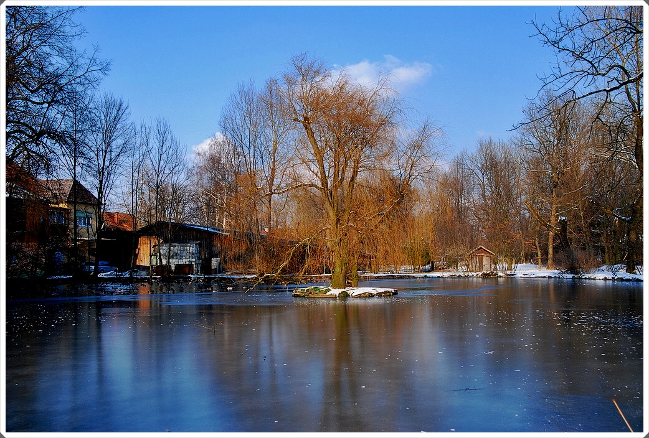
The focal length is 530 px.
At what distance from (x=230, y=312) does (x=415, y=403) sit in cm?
1084

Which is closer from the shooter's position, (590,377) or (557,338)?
(590,377)

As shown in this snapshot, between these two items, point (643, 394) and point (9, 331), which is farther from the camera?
point (9, 331)

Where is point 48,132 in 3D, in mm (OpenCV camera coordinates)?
(-8126, -2538, 15500)

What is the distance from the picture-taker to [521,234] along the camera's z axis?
53594 millimetres

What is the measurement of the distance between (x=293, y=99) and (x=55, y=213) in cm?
1200

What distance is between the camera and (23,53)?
1458 centimetres

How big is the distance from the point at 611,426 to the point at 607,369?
266 cm

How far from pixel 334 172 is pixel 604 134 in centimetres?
1010

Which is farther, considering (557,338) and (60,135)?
(60,135)

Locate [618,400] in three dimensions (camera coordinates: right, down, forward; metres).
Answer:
(3.27, 2.02, 5.85)

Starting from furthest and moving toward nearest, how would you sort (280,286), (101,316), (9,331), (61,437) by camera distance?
(280,286) > (101,316) > (9,331) > (61,437)

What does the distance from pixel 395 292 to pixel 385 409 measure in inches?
673

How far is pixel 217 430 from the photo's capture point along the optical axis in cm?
498

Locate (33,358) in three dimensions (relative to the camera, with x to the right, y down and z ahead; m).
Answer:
(-4.73, 2.28, 8.59)

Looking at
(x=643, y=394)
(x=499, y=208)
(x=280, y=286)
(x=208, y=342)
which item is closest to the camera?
(x=643, y=394)

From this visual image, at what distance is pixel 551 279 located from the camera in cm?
3594

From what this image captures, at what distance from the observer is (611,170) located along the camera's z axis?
17.2m

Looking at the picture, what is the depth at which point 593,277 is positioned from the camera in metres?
33.1

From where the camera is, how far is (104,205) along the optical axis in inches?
1499

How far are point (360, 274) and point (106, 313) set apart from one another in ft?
84.0

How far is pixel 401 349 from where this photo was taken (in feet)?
29.8

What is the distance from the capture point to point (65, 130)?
650 inches
